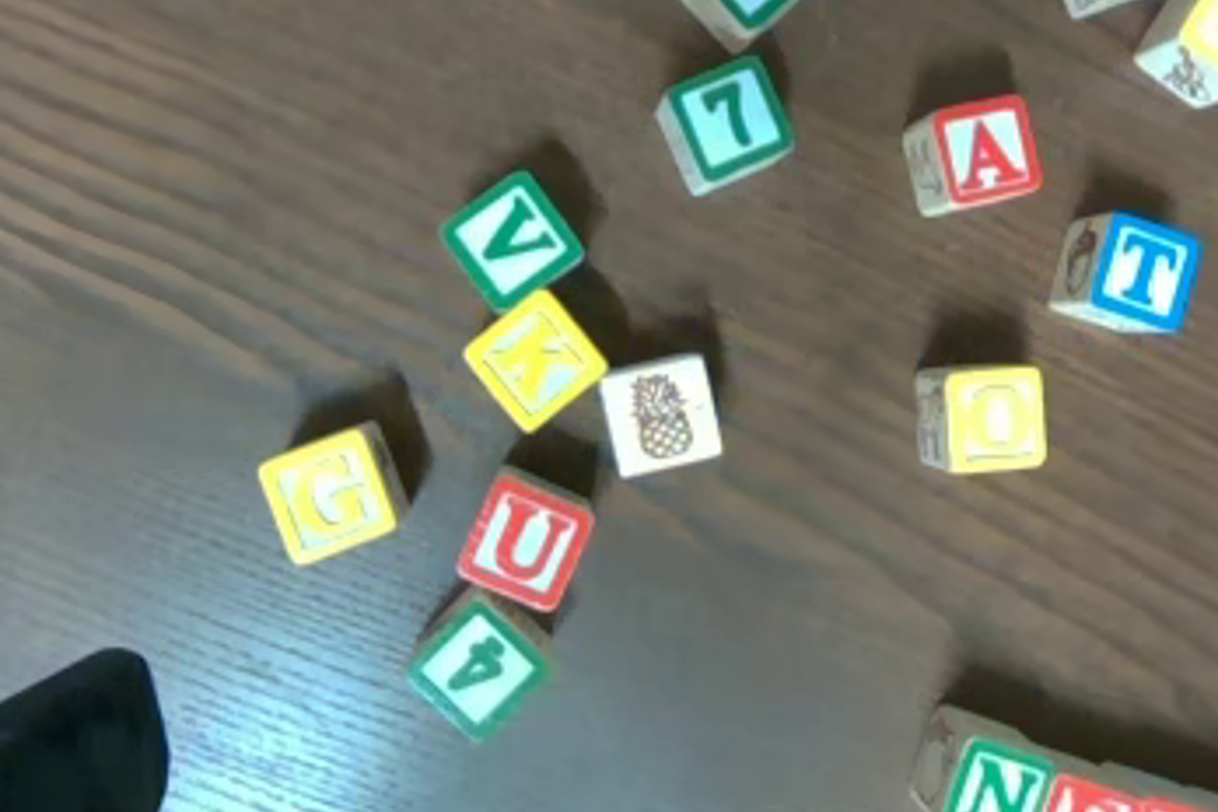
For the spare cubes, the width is 0.038 m.
